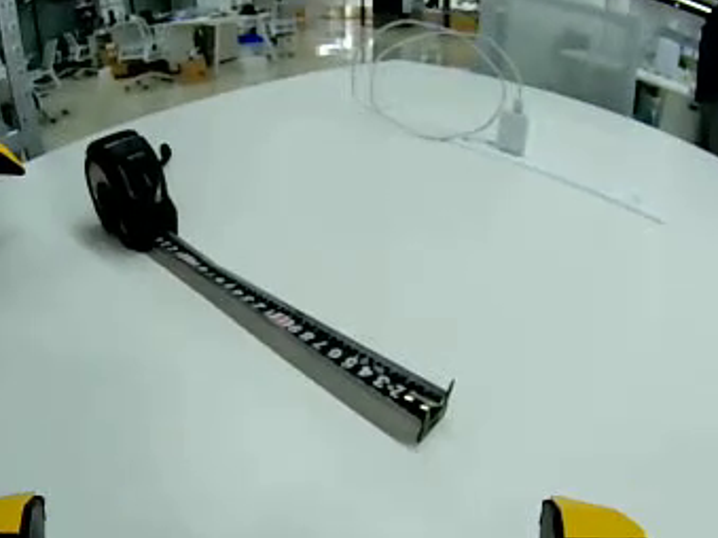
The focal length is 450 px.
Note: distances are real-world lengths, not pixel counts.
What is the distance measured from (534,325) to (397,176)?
0.219m

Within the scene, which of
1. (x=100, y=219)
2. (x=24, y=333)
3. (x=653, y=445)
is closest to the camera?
(x=653, y=445)

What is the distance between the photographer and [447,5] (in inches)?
200.14

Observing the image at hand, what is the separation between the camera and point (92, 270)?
0.936 ft

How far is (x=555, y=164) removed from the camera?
1.625 ft

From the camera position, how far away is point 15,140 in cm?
82.9

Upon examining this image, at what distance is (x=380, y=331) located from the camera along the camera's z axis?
253 millimetres

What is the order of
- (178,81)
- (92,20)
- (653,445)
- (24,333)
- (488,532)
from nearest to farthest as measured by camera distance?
1. (488,532)
2. (653,445)
3. (24,333)
4. (178,81)
5. (92,20)

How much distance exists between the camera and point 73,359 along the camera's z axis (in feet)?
0.707

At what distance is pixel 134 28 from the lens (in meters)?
3.859

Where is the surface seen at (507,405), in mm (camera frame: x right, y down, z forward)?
(77, 68, 213)

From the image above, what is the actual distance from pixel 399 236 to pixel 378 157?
0.522ft

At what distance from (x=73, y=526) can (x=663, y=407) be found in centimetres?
30.9

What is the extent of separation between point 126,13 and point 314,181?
589.7 cm

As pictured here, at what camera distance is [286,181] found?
41.1cm

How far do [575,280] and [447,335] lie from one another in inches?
4.89

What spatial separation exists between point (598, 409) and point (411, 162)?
32.1cm

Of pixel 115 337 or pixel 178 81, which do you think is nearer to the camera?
pixel 115 337

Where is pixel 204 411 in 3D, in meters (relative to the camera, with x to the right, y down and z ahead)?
(-0.073, 0.069, 0.198)

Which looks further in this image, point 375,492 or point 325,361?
point 325,361

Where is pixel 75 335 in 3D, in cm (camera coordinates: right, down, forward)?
(-17.1, 4.1, 23.1)

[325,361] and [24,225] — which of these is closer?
[325,361]

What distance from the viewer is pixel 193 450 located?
7.09 inches
